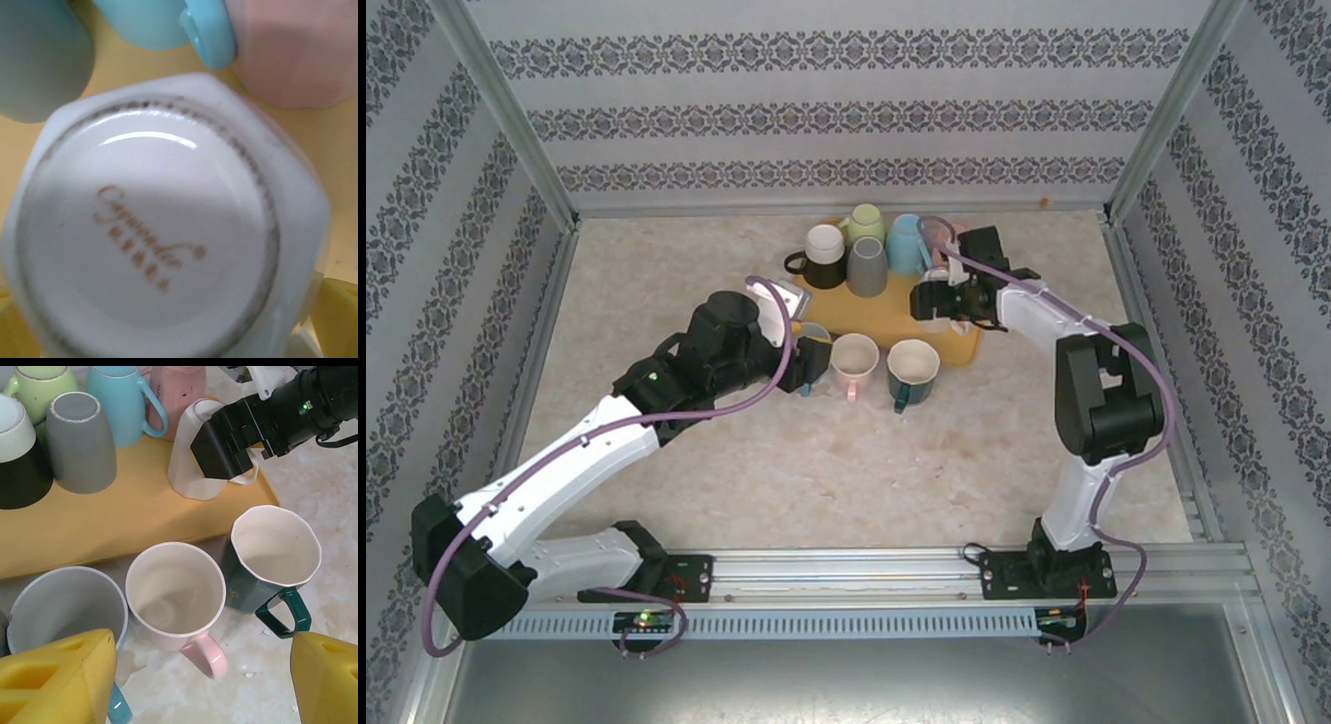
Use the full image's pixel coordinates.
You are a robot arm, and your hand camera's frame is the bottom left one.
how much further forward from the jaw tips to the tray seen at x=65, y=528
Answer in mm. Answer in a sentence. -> Measured along the approach axis, the fingertips are short of the tray seen at x=65, y=528 by 272 mm.
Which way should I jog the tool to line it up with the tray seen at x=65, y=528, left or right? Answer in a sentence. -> Relative to the gripper, the tray seen at x=65, y=528 is on the left.
